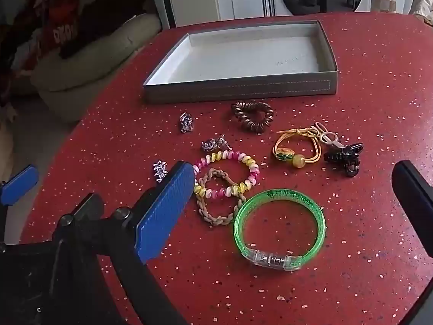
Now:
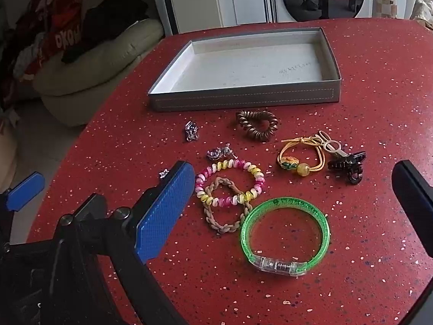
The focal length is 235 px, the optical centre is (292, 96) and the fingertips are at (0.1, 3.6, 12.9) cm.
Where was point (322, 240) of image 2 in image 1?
[317, 233]
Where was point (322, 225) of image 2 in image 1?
[318, 218]
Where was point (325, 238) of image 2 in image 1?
[321, 231]
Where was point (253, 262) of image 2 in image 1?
[246, 255]
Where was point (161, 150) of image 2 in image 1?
[155, 142]
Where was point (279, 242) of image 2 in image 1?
[273, 235]
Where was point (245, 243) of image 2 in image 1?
[238, 236]
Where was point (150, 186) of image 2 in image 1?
[148, 184]
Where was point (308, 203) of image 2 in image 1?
[303, 195]
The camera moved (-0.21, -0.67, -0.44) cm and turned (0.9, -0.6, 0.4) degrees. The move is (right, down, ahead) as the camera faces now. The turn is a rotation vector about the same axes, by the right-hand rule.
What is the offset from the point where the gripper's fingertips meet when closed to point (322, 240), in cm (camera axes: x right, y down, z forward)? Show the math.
In image 1: (317, 233)
Lens distortion: too large to triangulate
Estimated depth ≈ 17.3 cm
Right of the camera ≈ 2.6 cm
Down from the camera ≈ 12.4 cm
Offset = (right, down, depth) − fingertips = (2.6, 12.4, 17.3) − (0.1, 3.6, 12.9) = (2.5, 8.8, 4.4) cm
Is that point where the fingertips would close? no
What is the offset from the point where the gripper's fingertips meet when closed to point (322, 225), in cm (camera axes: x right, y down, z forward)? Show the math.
In image 1: (318, 218)
Lens distortion: too large to triangulate
Estimated depth ≈ 17.7 cm
Right of the camera ≈ 2.6 cm
Down from the camera ≈ 11.0 cm
Offset = (right, down, depth) − fingertips = (2.6, 11.0, 17.7) − (0.1, 3.6, 12.9) = (2.5, 7.4, 4.8) cm
Is that point where the fingertips would close? no
